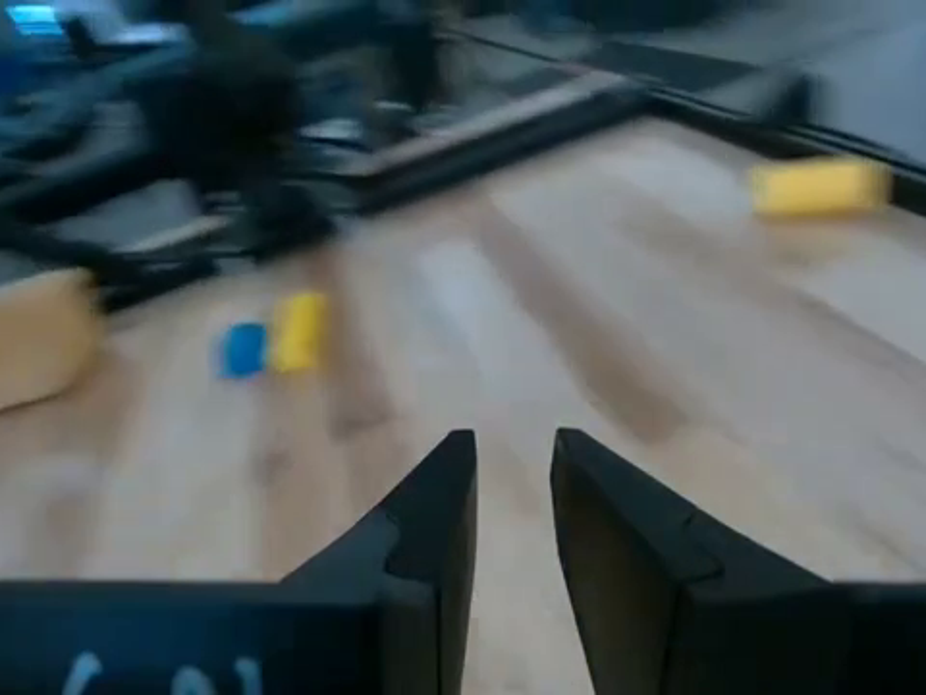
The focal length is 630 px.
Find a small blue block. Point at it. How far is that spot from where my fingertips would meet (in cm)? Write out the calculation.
Where the fingertips would meet: at (517, 460), depth ≈ 10.9 cm
Small blue block: at (244, 344), depth ≈ 41.8 cm
Forward = object depth - fingertip depth = 41.8 - 10.9 = 30.9 cm
Right of the fingertips ≈ -15.1 cm
Down from the fingertips ≈ -2.4 cm
Distance = √(forward² + right² + down²) = √(30.9² + (-15.1)² + (-2.4)²) = 34.5 cm
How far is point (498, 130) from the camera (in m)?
0.648
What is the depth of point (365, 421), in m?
0.346
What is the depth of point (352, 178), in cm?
62.0
